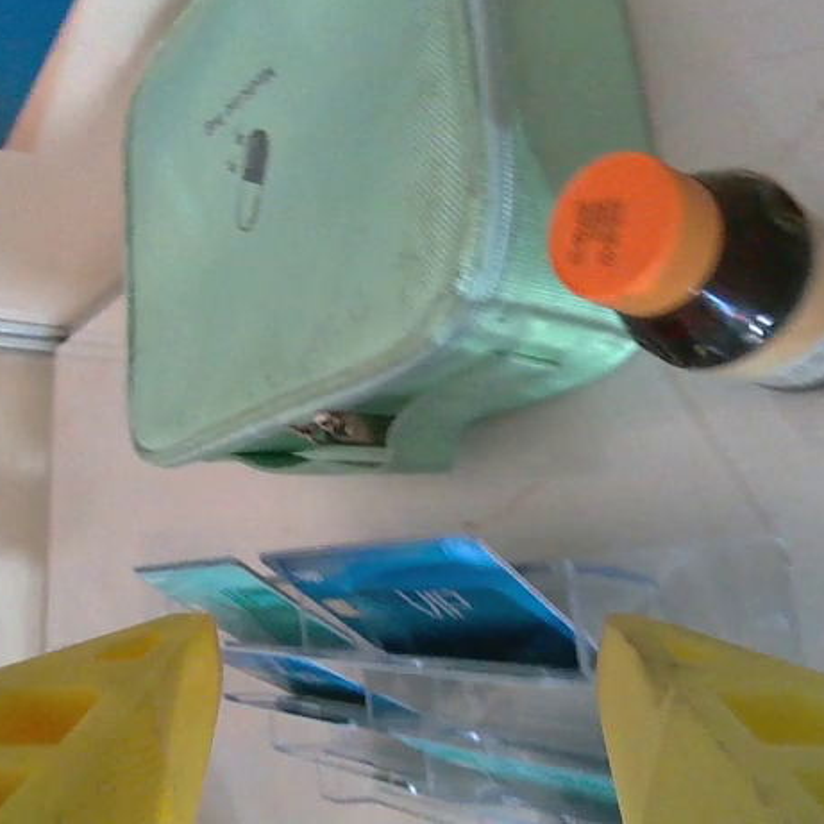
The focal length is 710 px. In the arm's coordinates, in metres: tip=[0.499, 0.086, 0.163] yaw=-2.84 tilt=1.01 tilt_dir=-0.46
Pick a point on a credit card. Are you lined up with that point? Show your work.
Credit card: pixel (431, 596)
Where the gripper would land, going straight down: (816, 576)
Error right in the picture ≈ -0.052 m
Error up in the picture ≈ -0.003 m
Picture right, in the arm's axes = (cos(yaw), sin(yaw)) = (cos(-2.84), sin(-2.84)) = (-0.955, -0.297)
Picture up, in the arm's axes = (-sin(yaw), cos(yaw)) = (0.297, -0.955)
Move = error right × picture right + error up × picture up = -0.052 × (-0.955, -0.297) + (-0.003) × (0.297, -0.955) = (0.049, 0.018) m
Goal = tip + move = (0.499, 0.086) + (0.049, 0.018) = (0.548, 0.104) m
Length of the move = √(0.049² + 0.018²) = 0.052 m
Lined up (within 0.02 m)? 0.052 ≥ 0.02, so no
